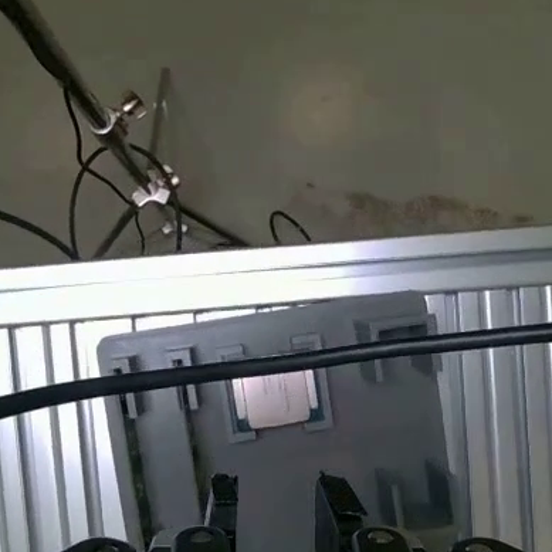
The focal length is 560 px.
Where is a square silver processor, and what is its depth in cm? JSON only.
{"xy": [274, 399], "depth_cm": 33.4}
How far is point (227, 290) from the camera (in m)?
0.35
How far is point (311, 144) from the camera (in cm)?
120.7
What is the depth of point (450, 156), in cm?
120.8
